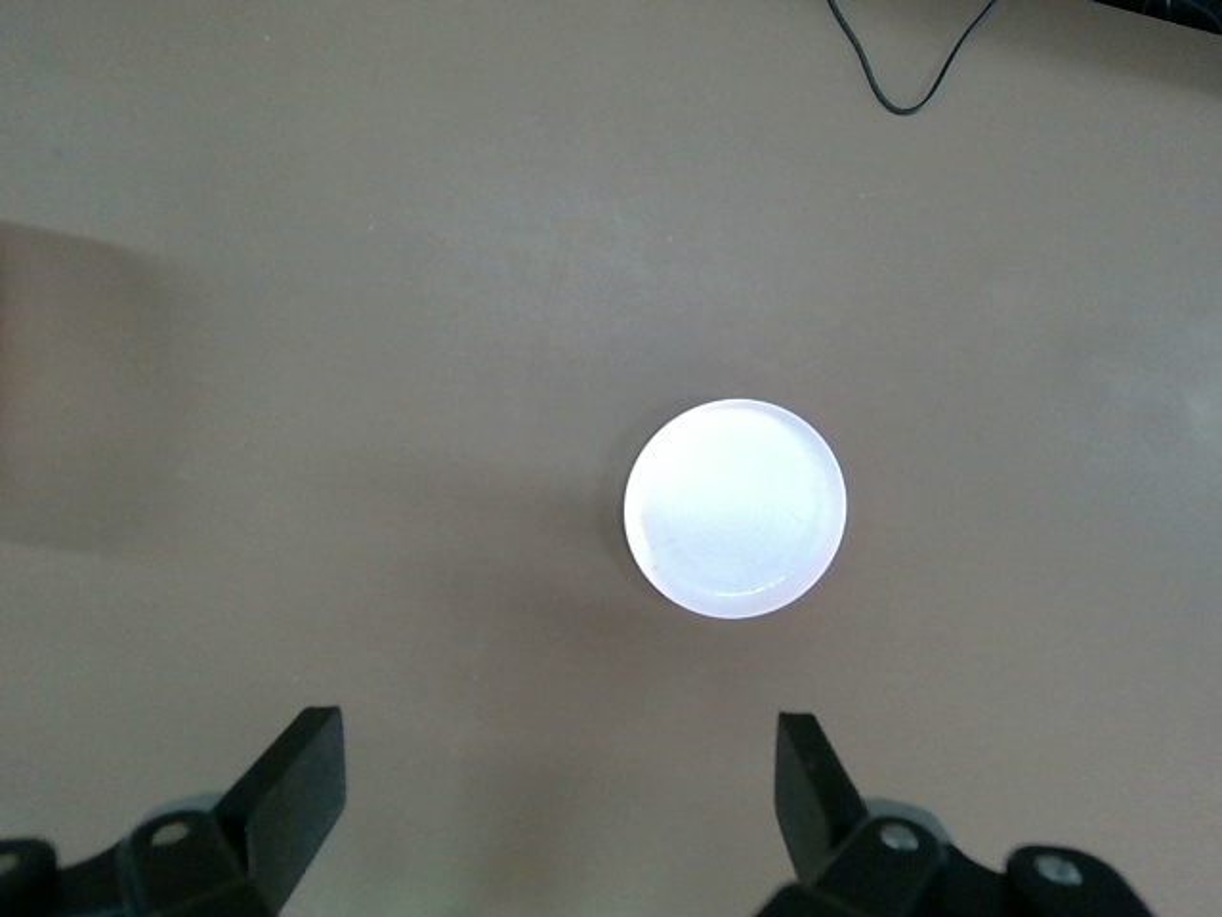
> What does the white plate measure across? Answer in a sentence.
The white plate has a width of 7.2 in.
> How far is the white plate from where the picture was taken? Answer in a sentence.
Seen from the camera, the white plate lies at a depth of 24.5 in.
